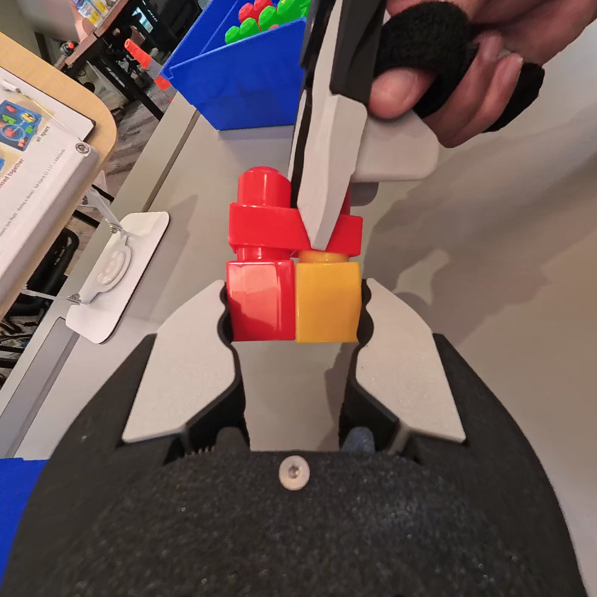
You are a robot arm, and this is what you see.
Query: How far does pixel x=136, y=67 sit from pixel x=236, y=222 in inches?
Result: 216.0 inches.
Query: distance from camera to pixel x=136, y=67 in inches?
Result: 146.3 inches.
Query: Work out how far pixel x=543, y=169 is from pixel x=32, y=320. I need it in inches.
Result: 96.5 inches.
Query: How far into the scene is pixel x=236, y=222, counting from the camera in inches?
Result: 4.5 inches.
